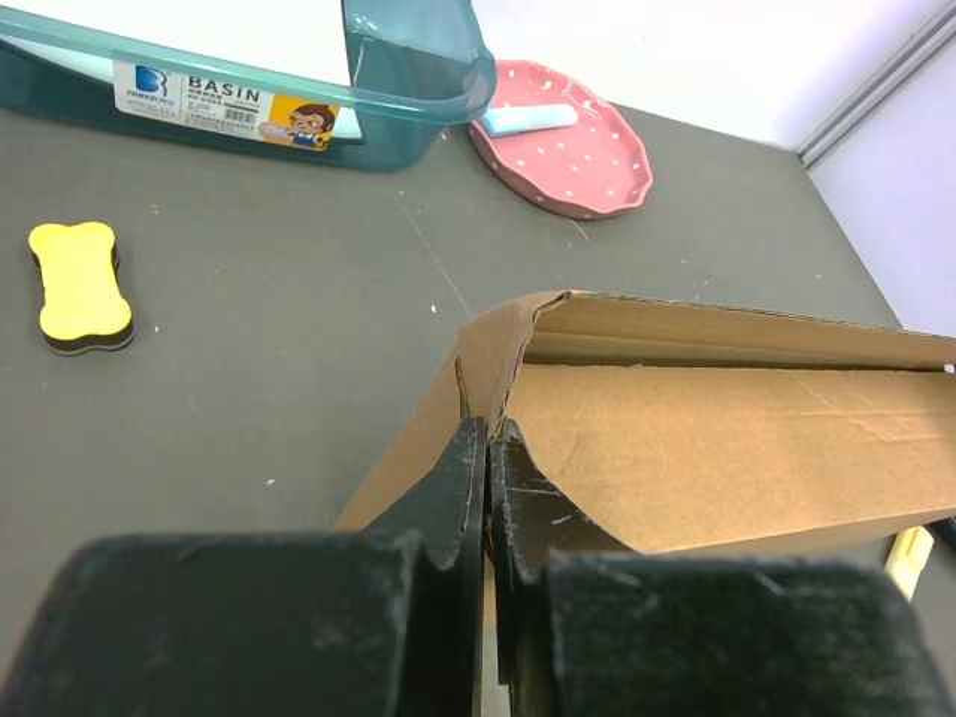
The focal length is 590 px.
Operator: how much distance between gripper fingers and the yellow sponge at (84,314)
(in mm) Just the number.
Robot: 246
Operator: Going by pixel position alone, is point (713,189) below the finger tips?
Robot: no
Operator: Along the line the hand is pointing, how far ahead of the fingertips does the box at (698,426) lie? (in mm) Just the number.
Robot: 24
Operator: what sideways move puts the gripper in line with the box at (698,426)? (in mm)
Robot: 68 to the right
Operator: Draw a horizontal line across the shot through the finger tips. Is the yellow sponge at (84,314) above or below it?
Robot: above
